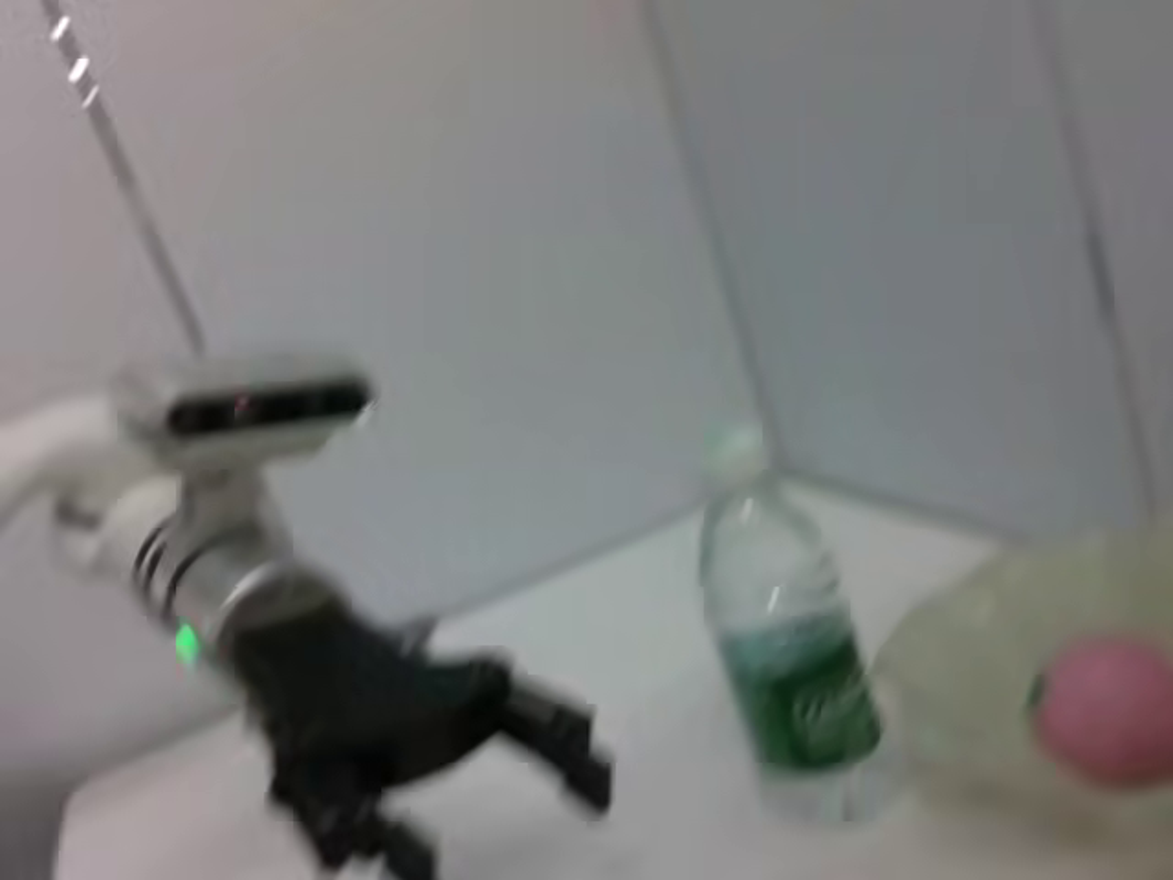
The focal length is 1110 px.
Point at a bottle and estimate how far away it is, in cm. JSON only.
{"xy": [776, 605], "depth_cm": 45.8}
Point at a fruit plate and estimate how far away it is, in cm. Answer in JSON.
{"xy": [959, 668], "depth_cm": 51.0}
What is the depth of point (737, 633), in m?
0.468
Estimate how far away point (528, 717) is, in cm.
43.0
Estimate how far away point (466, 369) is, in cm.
85.0
